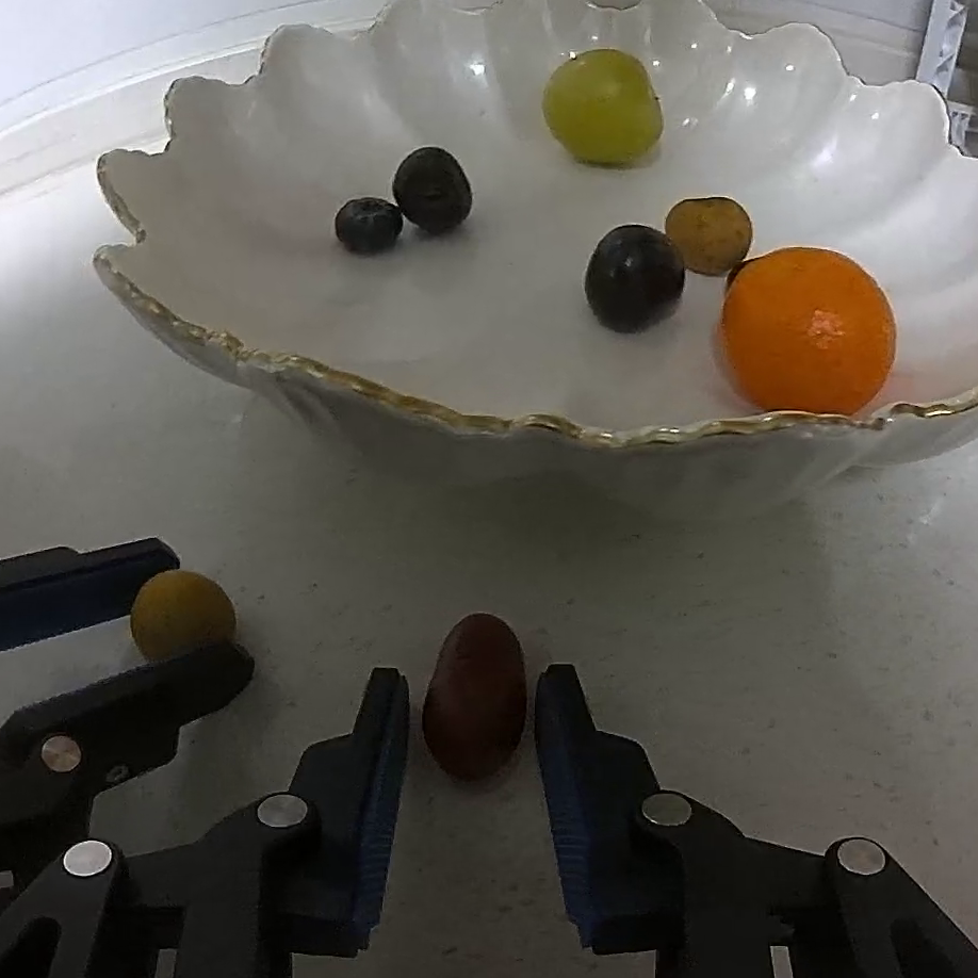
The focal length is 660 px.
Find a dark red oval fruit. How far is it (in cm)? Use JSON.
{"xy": [475, 697], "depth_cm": 11.4}
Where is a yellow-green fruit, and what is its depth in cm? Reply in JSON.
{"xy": [600, 100], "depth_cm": 19.8}
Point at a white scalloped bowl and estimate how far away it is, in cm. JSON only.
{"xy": [458, 355], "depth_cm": 17.5}
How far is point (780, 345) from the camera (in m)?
0.135
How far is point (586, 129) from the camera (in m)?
0.209
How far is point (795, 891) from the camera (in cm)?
6.3
